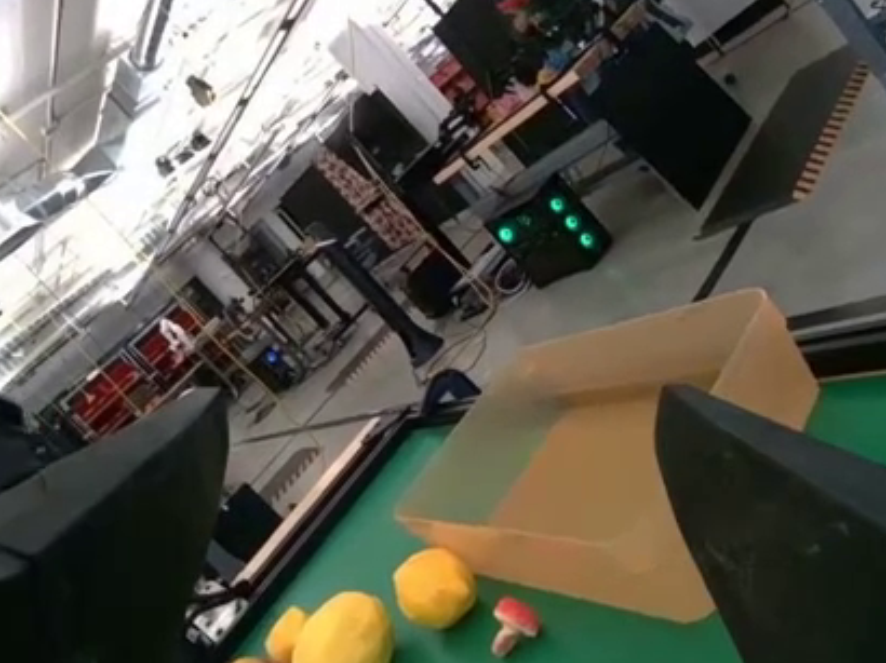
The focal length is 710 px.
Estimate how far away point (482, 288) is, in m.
4.222
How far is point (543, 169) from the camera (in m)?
3.506
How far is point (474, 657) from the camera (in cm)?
44.2
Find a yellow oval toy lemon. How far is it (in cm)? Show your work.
Location: (433, 577)
Opposite edges: (406, 560), (461, 615)
Apparent size = √((461 − 406)² + (615 − 560)²) = 78 px
Actual size ≈ 5.2 cm
Depth = focal length × actual size ÷ apparent size = 710 × 5.2 ÷ 78 = 47.3 cm
